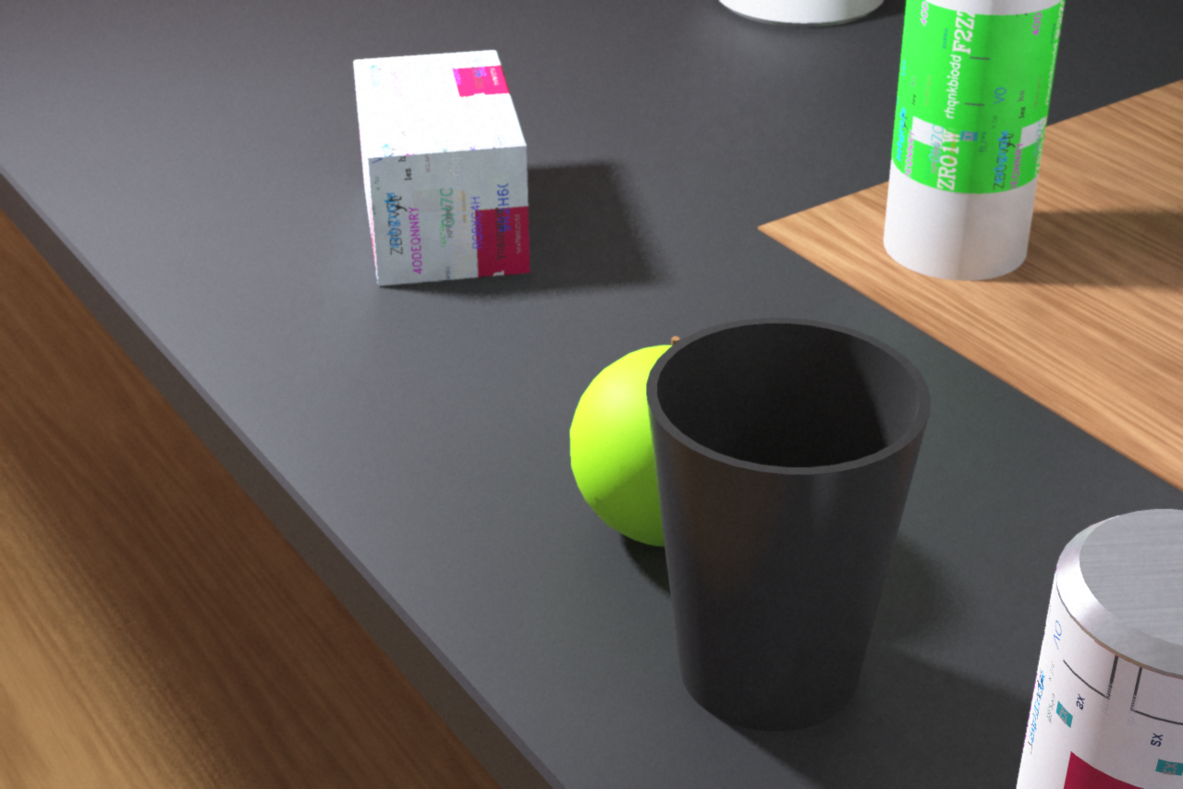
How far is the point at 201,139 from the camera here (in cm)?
84.5

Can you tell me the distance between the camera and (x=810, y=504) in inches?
17.78

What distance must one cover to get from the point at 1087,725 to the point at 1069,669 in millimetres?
12

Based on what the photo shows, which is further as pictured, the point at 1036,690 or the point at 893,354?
the point at 893,354

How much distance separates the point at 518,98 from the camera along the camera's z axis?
0.882 meters

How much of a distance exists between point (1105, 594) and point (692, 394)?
173mm

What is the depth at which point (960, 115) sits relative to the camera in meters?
0.686

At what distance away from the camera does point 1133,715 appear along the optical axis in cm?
35.0

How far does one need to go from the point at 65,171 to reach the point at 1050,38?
17.52 inches

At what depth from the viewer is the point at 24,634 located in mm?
1475

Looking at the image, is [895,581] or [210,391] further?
[210,391]

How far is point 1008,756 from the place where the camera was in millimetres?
501

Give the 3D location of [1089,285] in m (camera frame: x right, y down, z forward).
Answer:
(0.204, -0.045, 0.722)

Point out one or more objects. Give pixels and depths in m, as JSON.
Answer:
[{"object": "cup", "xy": [780, 532], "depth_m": 0.458}]

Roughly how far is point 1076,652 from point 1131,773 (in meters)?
0.027

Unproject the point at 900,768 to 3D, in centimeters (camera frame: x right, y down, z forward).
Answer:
(8.7, 10.6, 49.8)

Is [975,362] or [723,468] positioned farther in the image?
[975,362]

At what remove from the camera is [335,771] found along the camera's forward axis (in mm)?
1341
